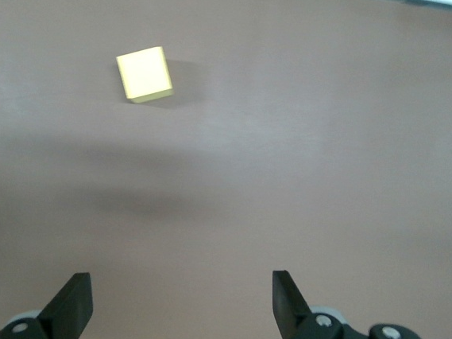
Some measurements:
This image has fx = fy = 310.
how far do my fingers have to go to hit the yellow cube, each way

6.9 centimeters to the left, 16.2 centimeters up, 28.6 centimeters forward

